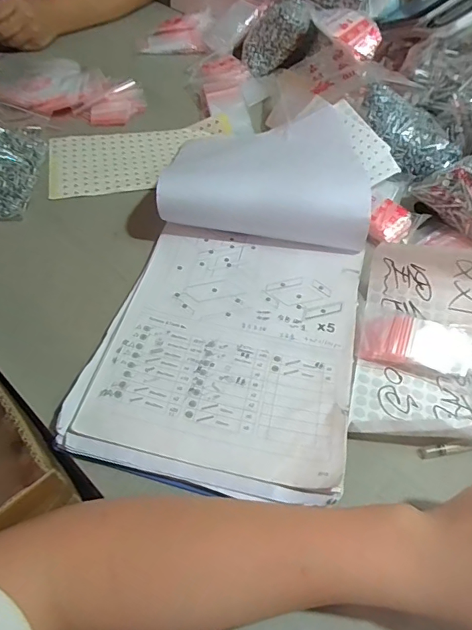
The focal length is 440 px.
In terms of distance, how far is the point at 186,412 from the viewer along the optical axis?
14.04 inches

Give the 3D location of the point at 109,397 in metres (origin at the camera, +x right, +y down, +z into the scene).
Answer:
(-0.102, 0.066, 0.357)

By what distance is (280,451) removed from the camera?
340 mm

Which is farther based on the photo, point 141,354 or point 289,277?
point 289,277

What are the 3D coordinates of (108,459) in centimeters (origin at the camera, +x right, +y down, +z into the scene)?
(-9.5, 10.8, 33.1)

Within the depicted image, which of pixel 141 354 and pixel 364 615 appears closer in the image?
pixel 364 615

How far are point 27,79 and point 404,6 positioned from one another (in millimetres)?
560

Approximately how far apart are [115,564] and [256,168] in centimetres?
41.0

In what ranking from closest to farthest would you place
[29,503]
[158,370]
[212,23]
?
[29,503], [158,370], [212,23]

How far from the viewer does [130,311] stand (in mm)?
406

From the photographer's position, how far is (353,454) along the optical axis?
0.353 m

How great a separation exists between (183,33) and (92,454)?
700mm

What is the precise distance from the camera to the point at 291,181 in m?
0.509

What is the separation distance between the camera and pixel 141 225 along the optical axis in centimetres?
49.1

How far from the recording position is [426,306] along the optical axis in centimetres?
43.0

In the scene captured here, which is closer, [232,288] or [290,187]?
[232,288]

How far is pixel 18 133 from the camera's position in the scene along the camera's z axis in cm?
53.2

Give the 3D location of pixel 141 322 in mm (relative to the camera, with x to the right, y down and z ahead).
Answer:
(-85, 7, 400)

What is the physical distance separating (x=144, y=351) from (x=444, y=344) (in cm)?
26.7

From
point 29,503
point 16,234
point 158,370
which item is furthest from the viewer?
point 16,234

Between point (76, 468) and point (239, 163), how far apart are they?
356mm

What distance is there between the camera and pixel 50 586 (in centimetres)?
24.6

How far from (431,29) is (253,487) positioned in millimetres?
573
